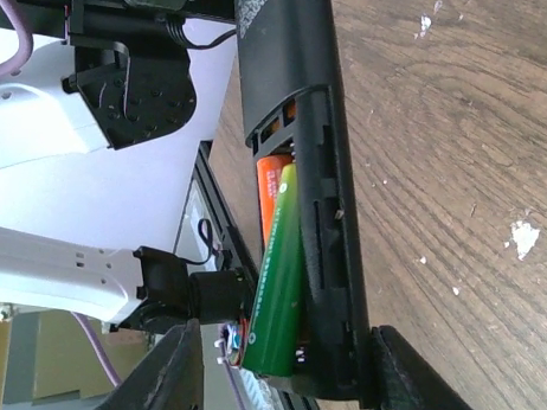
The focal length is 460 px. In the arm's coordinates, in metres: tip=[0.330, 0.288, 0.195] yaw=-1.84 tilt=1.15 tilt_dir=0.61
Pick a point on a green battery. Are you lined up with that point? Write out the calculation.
Green battery: at (274, 333)
Going straight down, the gripper lands at: (301, 352)
Offset right in the picture ≈ 0.004 m
Offset up in the picture ≈ 0.005 m
Picture right, in the arm's axes = (cos(yaw), sin(yaw)) = (cos(-1.84), sin(-1.84)) = (-0.266, -0.964)
Picture up, in the arm's axes = (-sin(yaw), cos(yaw)) = (0.964, -0.266)
Move = offset right × picture right + offset up × picture up = 0.004 × (-0.266, -0.964) + 0.005 × (0.964, -0.266) = (0.004, -0.005) m
New position = tip + move = (0.330, 0.288) + (0.004, -0.005) = (0.334, 0.283) m
Distance to move = √(0.004² + (-0.005)²) = 0.006 m
Lined up (within 0.02 m)? 0.006 < 0.02, so yes
